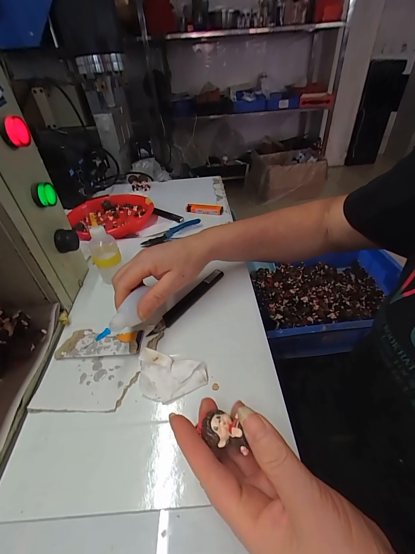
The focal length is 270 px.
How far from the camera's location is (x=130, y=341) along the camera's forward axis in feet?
1.017

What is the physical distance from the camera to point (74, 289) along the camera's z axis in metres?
0.392

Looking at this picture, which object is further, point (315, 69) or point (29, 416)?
point (315, 69)

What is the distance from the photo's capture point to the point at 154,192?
699mm

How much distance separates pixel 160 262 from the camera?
306 mm

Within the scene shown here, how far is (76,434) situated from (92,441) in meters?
0.019

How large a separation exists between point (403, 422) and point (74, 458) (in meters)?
0.279

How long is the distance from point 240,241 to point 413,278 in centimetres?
18.4

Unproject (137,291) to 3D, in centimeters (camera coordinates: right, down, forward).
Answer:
(-8.0, 1.6, 30.6)

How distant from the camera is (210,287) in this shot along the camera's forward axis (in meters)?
0.384

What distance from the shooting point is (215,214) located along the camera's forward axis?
0.566 m

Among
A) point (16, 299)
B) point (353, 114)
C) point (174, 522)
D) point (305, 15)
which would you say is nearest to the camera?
point (174, 522)

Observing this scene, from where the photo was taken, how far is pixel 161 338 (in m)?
0.323

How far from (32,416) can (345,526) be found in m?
0.270

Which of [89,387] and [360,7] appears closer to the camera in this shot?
[89,387]

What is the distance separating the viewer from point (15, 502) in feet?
0.697

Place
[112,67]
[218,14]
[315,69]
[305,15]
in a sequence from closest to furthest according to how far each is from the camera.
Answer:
[112,67]
[218,14]
[305,15]
[315,69]

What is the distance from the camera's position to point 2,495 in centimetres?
21.6

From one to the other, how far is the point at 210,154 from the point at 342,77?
112.6 centimetres

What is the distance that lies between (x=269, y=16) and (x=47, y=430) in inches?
94.99

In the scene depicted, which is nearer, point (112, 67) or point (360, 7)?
point (112, 67)

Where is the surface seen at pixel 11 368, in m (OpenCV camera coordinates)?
(-0.206, 0.096, 0.281)

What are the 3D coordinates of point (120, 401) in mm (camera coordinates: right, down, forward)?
(-88, 125, 268)
